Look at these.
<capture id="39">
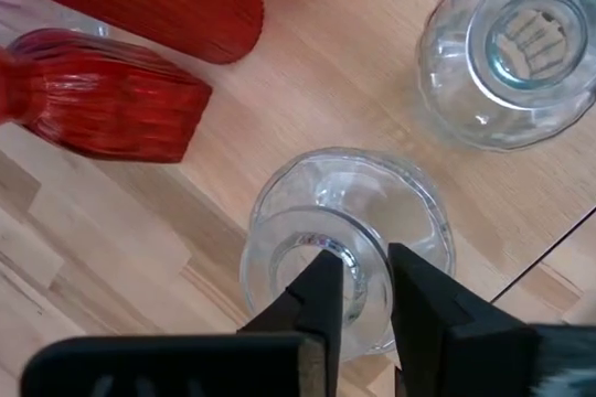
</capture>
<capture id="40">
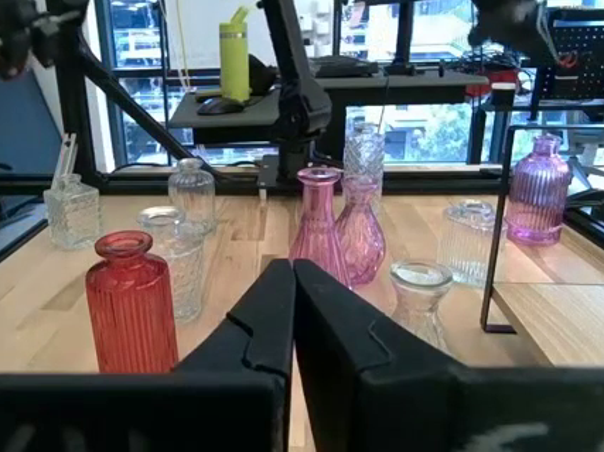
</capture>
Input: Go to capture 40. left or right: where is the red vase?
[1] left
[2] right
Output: 1
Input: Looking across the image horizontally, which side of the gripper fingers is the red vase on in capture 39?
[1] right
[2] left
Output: 2
